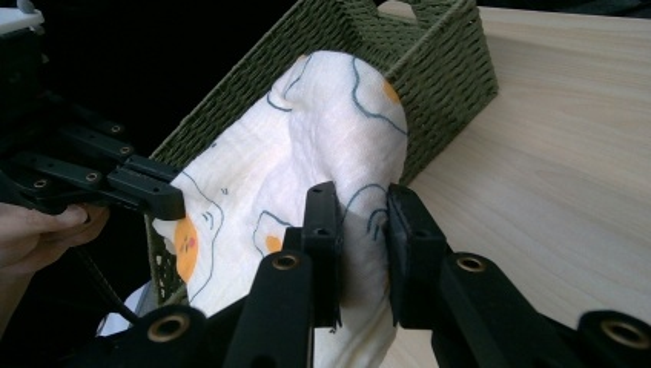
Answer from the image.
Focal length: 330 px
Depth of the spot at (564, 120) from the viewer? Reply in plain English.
From the viewpoint of this photo, the spot at (564, 120) is 298mm away.
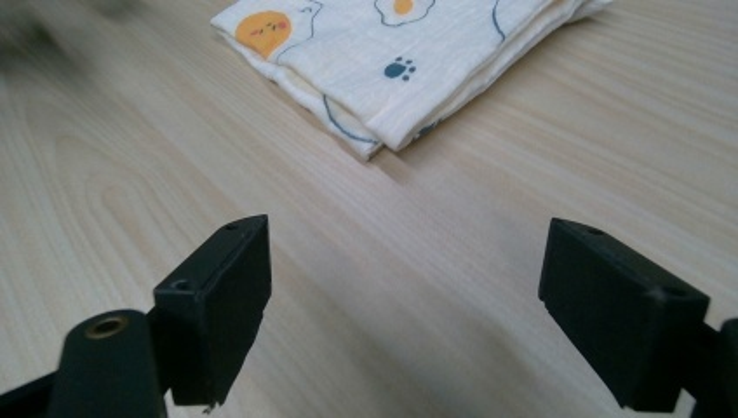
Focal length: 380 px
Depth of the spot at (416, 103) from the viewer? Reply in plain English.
From the viewpoint of this photo, the spot at (416, 103) is 156mm away.
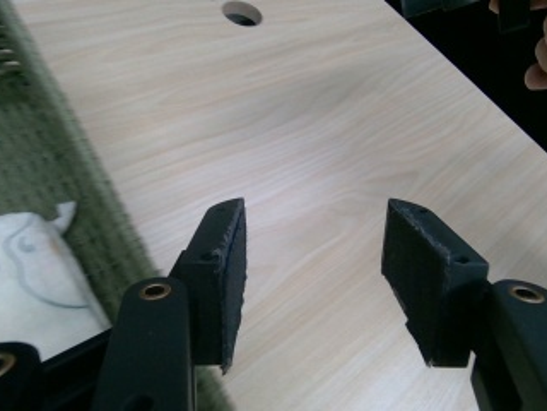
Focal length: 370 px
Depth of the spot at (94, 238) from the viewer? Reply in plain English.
From the viewpoint of this photo, the spot at (94, 238) is 261mm away.
